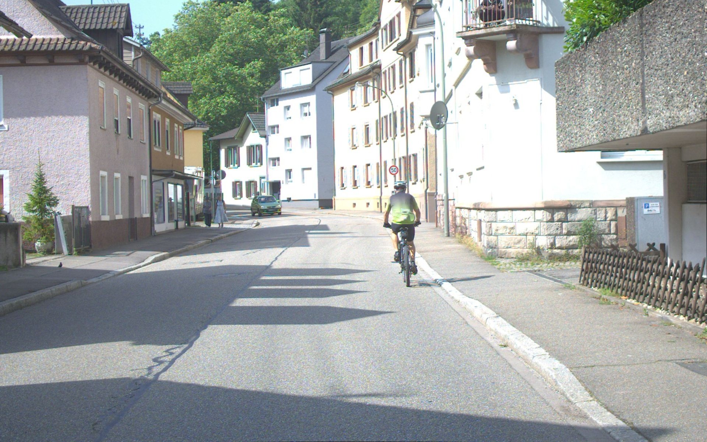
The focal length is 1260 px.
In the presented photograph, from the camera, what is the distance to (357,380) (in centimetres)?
1059

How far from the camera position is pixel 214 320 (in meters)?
15.6

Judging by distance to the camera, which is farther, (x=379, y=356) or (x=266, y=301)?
(x=266, y=301)

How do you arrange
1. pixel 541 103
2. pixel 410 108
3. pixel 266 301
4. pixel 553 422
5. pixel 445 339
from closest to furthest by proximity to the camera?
pixel 553 422
pixel 445 339
pixel 266 301
pixel 541 103
pixel 410 108

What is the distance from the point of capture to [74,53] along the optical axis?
35.2m

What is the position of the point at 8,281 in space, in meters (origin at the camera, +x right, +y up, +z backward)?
(-6.54, -1.24, -24.07)

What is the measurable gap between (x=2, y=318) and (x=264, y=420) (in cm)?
1026

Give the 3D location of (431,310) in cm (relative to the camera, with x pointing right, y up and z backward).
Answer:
(107, -124, -1685)

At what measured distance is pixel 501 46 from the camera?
26666 mm

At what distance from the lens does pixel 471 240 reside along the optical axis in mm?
34413

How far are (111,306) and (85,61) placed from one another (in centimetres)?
1779

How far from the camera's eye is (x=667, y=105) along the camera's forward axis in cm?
1265

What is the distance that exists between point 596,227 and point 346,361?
49.1ft

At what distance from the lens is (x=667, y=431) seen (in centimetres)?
797

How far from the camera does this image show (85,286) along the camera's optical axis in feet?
77.7

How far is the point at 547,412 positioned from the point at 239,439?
91.9 inches

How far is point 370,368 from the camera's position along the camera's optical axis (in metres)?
11.3

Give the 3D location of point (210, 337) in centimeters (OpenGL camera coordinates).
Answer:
(-154, -131, -1377)

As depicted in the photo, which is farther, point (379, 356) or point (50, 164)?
point (50, 164)

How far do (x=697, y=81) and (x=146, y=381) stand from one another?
18.6 feet

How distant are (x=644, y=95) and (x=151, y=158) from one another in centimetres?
3327

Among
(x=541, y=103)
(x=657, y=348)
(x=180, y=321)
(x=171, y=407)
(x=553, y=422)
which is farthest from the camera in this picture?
(x=541, y=103)
